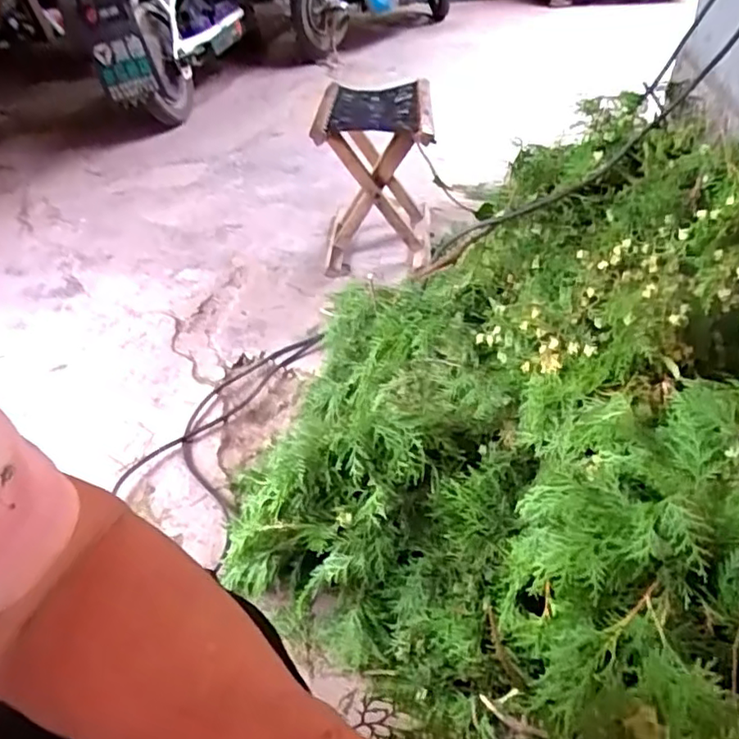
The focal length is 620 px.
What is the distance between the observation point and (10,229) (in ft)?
5.232

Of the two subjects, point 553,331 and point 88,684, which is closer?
point 88,684

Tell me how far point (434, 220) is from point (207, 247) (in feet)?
1.904

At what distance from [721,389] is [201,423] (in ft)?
2.552

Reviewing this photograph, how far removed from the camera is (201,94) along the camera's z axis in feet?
7.568

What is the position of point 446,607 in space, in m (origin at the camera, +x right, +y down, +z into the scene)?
(0.084, 0.257, 0.672)

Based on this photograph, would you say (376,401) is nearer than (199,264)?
Yes

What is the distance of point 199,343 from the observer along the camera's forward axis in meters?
1.212

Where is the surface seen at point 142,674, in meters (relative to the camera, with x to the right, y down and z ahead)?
(-0.091, 0.123, 0.249)

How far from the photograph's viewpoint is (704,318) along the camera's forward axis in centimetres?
77.0

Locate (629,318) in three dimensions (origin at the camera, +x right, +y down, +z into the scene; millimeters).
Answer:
(303, -60, 724)

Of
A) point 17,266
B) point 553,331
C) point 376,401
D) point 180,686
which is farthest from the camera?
point 17,266

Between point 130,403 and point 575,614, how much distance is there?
2.900 ft

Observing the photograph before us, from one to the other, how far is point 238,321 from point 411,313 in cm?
39.0

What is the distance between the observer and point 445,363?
3.071 ft

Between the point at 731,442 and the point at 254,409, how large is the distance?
73.7cm

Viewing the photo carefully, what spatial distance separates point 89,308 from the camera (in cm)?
131.6

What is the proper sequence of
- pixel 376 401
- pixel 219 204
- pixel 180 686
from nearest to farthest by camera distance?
pixel 180 686, pixel 376 401, pixel 219 204

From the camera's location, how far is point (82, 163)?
187.6cm

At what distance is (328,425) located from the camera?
1.022 m

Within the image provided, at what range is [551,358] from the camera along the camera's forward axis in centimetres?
74.9

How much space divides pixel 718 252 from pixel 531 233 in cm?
23.8

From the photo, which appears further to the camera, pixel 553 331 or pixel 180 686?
pixel 553 331
